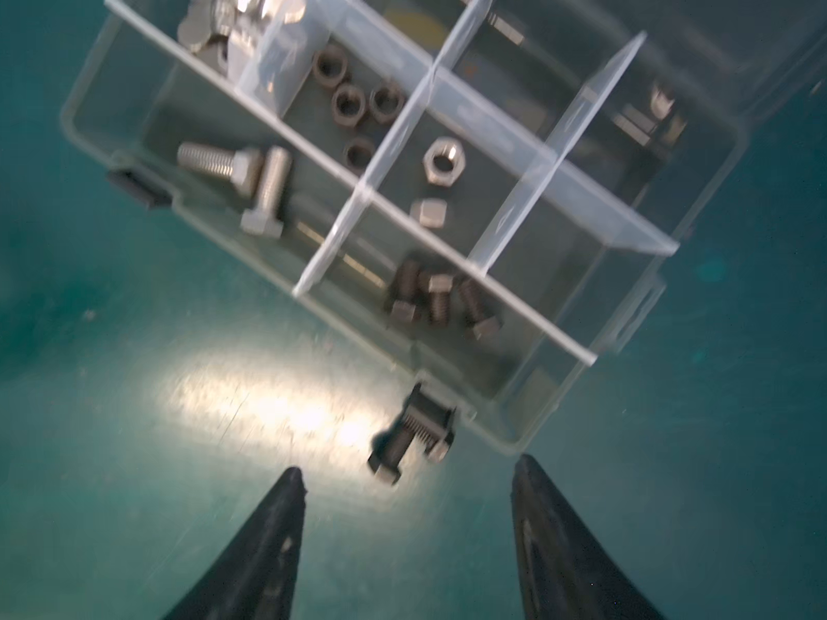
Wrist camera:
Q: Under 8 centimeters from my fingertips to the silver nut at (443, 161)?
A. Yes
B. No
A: B. No
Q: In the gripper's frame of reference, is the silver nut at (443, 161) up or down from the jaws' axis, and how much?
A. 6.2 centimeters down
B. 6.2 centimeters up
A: B. 6.2 centimeters up
